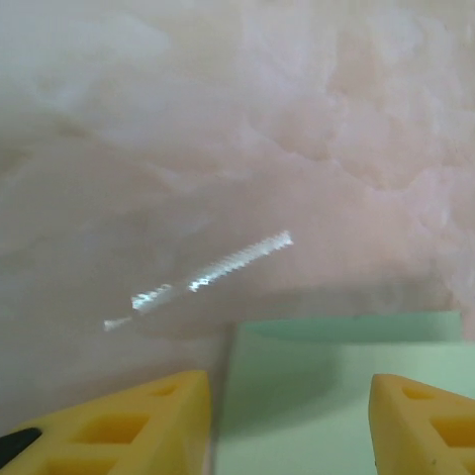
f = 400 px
(1) In gripper-forward terms, how far away is the green paper at (295, 406) from the tips? A rough figure will do. Answer in a sentence.
Solution: The remaining forward travel before the fingers are even with the green paper at (295, 406) is 1 centimeter.
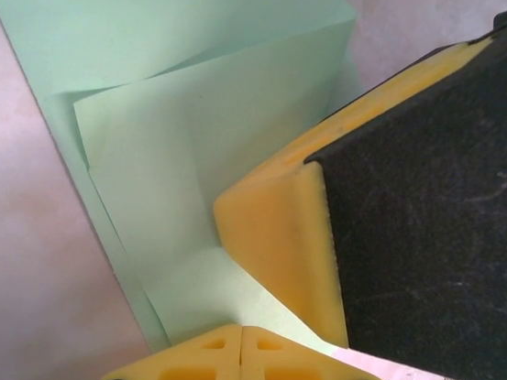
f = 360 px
(2) In gripper-forward terms, how far away is the green sheet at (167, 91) from the tips? A rough figure will do. Answer in a sentence.
Solution: The remaining forward travel before the fingers are even with the green sheet is 2 centimeters.
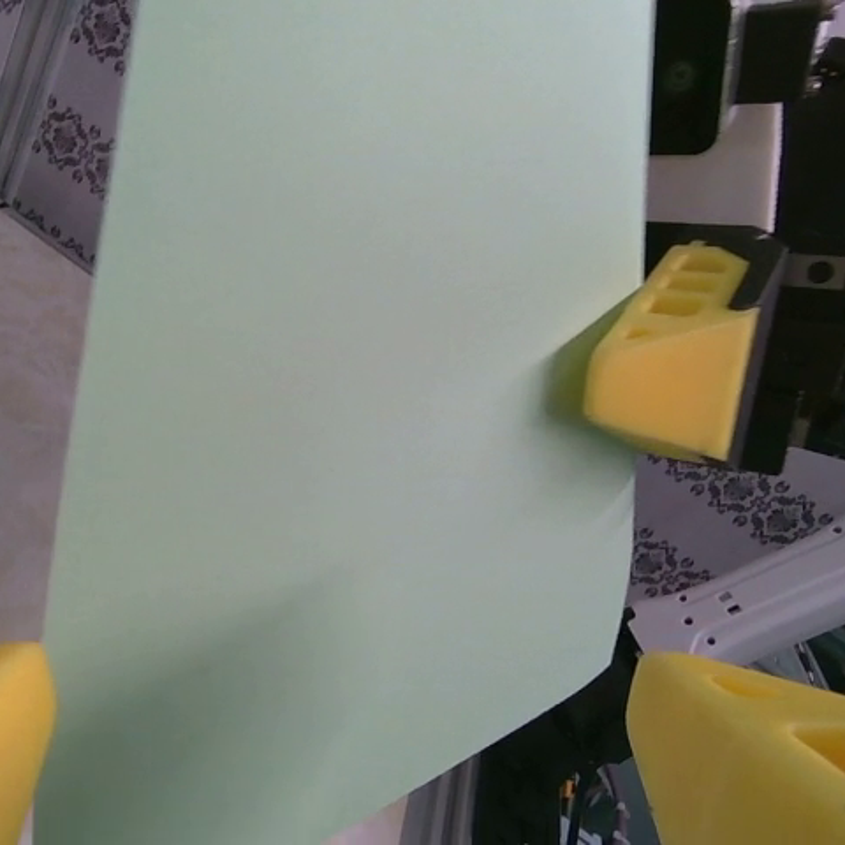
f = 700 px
(3) In gripper-forward terms, how far away is the paper at (342, 550) from the tips? A rough figure will do. Answer in a sentence.
Solution: The remaining forward travel before the fingers are even with the paper at (342, 550) is 2 centimeters.
